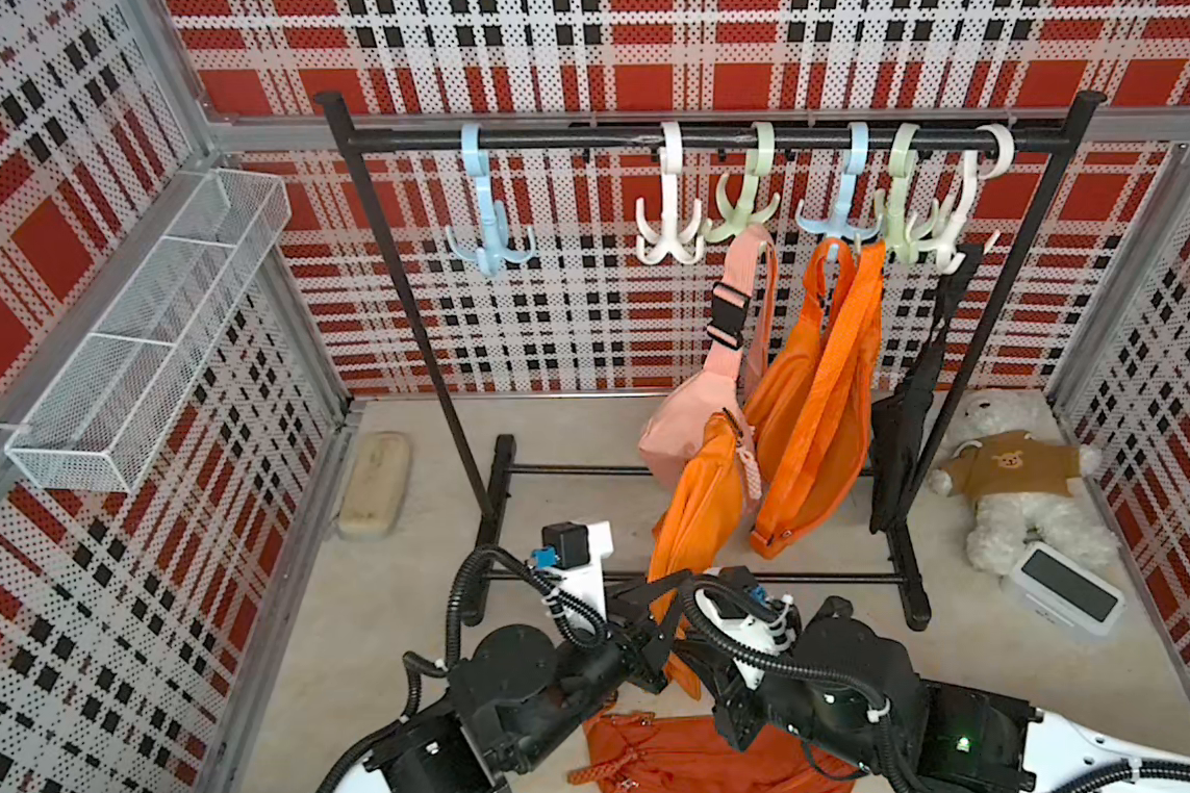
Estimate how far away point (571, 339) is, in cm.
121.6
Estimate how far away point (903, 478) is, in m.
0.868
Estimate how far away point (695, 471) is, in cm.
67.4
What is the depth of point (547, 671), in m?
0.504
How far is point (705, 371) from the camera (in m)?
0.822
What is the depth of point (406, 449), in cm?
114.7
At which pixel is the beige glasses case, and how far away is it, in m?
(378, 479), 1.089 m
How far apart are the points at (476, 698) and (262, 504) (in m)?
0.727
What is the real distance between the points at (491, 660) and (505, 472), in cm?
63.0
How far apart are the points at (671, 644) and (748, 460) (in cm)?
28.6
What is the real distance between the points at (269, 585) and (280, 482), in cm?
15.0
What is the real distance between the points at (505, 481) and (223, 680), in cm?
43.6
